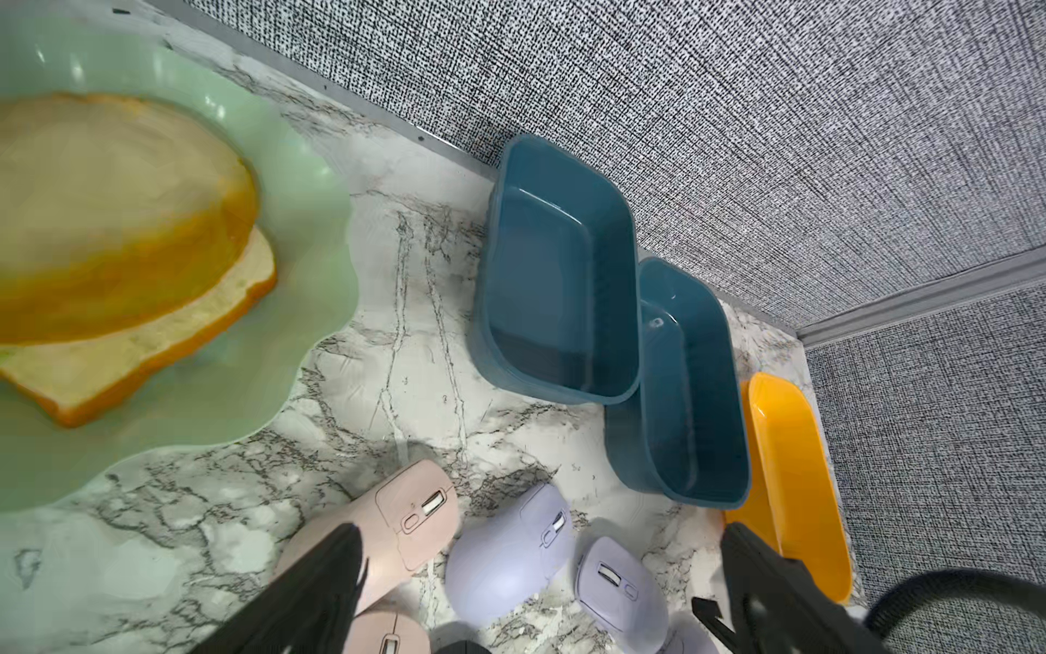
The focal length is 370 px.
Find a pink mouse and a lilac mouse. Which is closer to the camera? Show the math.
Pink mouse: at (405, 514), depth ≈ 22.7 cm
Lilac mouse: at (510, 552), depth ≈ 25.6 cm
Compare the depths: 22.7 < 25.6
Answer: pink mouse
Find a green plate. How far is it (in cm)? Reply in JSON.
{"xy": [208, 400], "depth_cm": 19.7}
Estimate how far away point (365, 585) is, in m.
0.21
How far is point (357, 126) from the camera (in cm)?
32.9
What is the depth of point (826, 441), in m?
0.68
